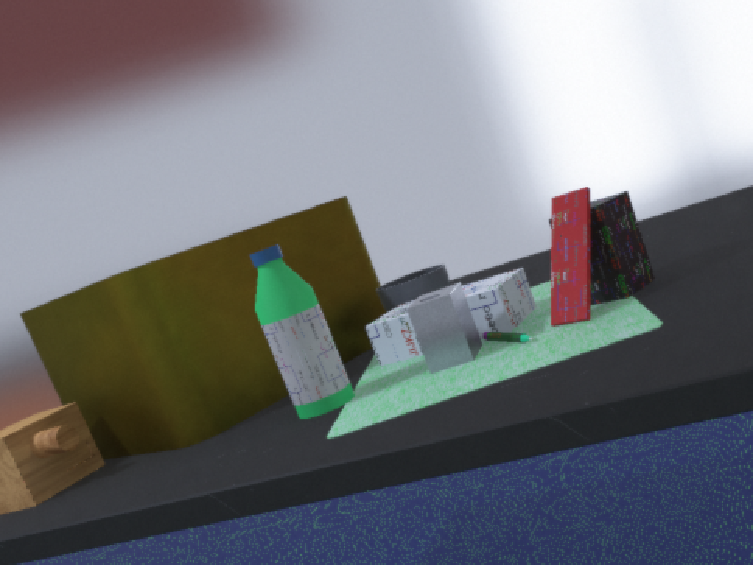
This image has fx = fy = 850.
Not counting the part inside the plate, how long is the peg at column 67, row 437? 43 millimetres.
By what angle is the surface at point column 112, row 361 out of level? 90 deg.
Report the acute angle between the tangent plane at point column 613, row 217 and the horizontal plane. 90 deg.
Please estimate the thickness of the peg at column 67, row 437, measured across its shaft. 29 millimetres.
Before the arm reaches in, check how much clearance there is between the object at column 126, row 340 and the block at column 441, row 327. 216 millimetres.
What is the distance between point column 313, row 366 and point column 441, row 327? 132 millimetres.
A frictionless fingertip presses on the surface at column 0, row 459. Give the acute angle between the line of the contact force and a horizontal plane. 0 deg.
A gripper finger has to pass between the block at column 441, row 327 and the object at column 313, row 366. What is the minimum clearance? 86 millimetres.
